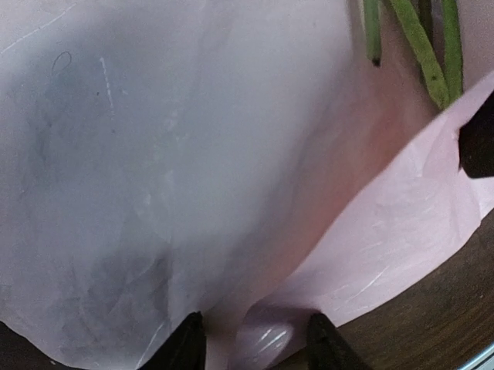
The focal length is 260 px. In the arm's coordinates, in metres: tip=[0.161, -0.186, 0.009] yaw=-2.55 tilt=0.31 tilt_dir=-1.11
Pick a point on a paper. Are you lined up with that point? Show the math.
Paper: at (187, 142)
Where the gripper would land: (256, 327)
Offset right in the picture ≈ -0.023 m
Offset up in the picture ≈ 0.071 m
Picture right, in the arm's axes = (cos(yaw), sin(yaw)) = (cos(-2.55), sin(-2.55)) = (-0.830, -0.558)
Picture up, in the arm's axes = (-sin(yaw), cos(yaw)) = (0.558, -0.830)
Move = offset right · picture right + offset up · picture up = -0.023 · (-0.830, -0.558) + 0.071 · (0.558, -0.830) = (0.059, -0.046) m
Goal = tip + move = (0.161, -0.186) + (0.059, -0.046) = (0.220, -0.232) m
Distance to move = √(0.059² + (-0.046)²) = 0.075 m
Lined up (within 0.02 m)? 0.075 ≥ 0.02, so no
